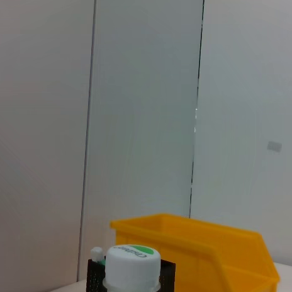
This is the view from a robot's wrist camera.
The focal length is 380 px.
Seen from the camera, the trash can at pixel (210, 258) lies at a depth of 48.9 centimeters.
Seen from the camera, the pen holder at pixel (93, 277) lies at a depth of 42.2 centimeters.
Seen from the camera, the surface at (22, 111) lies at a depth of 55.0 centimeters.
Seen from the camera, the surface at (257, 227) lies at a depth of 93.3 centimeters.
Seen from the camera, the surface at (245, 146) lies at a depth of 95.2 centimeters.
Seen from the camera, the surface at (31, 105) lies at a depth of 56.4 centimeters.
